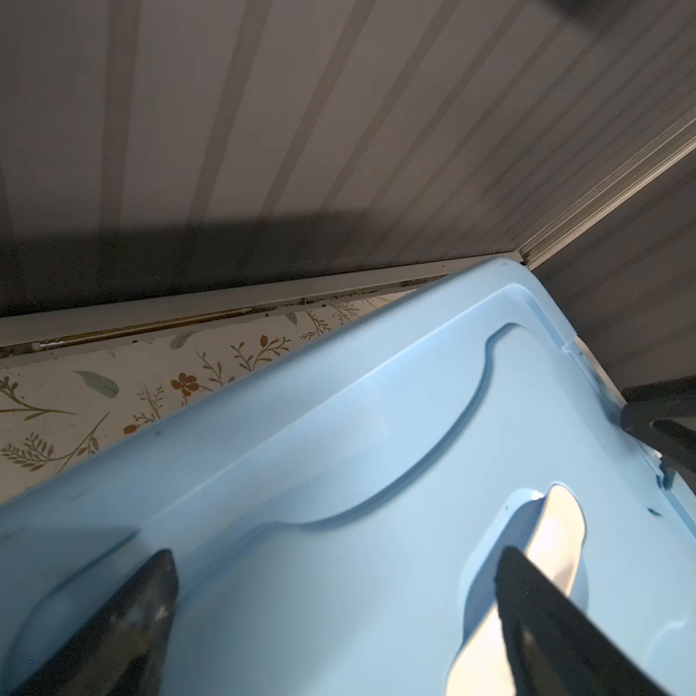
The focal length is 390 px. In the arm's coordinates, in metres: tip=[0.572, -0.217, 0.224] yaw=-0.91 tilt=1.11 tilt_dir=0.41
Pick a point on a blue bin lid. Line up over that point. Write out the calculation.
Blue bin lid: pixel (333, 489)
Where the gripper would land: (292, 582)
Gap right in the image ~ 0.013 m
Gap up in the image ~ 0.027 m
Image right, in the arm's axes = (cos(yaw), sin(yaw)) = (cos(-0.91), sin(-0.91)) = (0.614, -0.790)
Image up, in the arm's axes = (-sin(yaw), cos(yaw)) = (0.790, 0.614)
Move = gap right * image right + gap up * image up = 0.013 * (0.614, -0.790) + 0.027 * (0.790, 0.614) = (0.029, 0.006) m
New position = tip + move = (0.572, -0.217) + (0.029, 0.006) = (0.601, -0.211) m
Length of the move = sqrt(0.029**2 + 0.006**2) = 0.030 m
Lined up before moving (within 0.02 m)? 0.030 >= 0.02, so no
